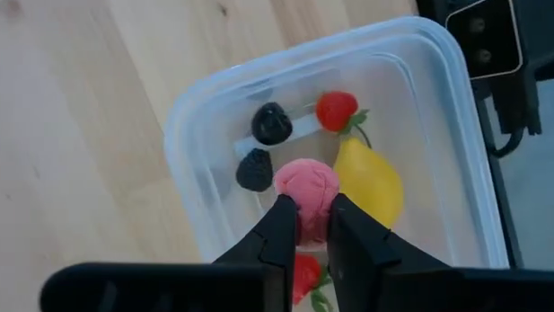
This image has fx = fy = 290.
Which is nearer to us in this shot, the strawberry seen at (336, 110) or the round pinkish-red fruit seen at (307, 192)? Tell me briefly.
Going with the round pinkish-red fruit.
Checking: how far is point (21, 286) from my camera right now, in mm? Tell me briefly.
Somewhere near 196 millimetres.
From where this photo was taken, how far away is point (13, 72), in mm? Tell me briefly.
It's roughly 183 millimetres from the lens.
